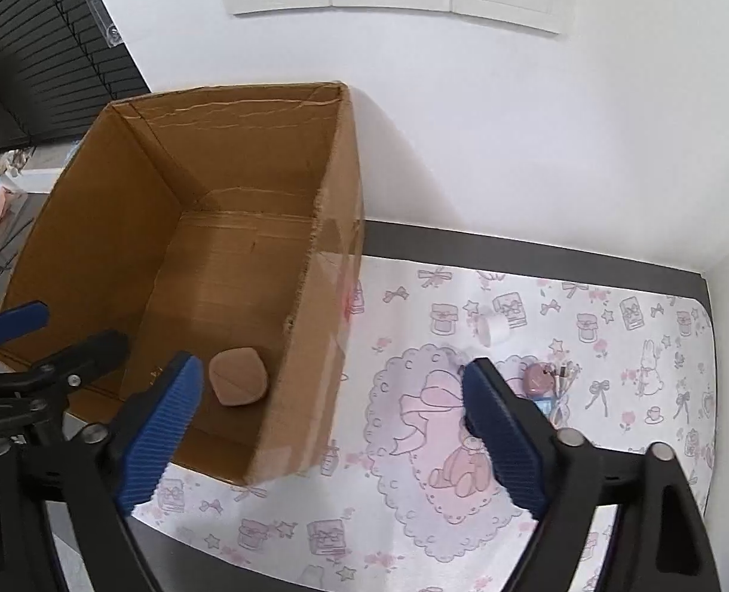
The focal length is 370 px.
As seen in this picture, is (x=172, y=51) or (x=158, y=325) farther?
(x=158, y=325)

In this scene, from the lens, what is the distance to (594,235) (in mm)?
407

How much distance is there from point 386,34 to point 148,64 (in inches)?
9.23

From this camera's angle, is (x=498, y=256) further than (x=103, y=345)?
Yes

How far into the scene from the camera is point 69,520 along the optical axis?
0.325 meters

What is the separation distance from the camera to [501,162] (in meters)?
0.335

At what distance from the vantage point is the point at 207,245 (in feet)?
1.498

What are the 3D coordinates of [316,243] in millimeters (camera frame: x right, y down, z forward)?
(-27, -30, 206)

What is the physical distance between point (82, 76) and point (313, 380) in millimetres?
483

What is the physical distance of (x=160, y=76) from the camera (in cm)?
27.8

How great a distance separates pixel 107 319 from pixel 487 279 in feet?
1.501

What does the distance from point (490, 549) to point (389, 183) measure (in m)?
0.426

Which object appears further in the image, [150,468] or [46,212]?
[46,212]

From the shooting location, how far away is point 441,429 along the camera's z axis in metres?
0.372

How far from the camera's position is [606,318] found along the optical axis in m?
0.403

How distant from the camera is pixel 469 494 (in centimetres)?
34.2

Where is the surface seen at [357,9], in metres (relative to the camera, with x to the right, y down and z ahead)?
(0.000, -0.205, 0.208)

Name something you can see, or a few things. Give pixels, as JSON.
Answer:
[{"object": "box", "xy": [329, 264]}]
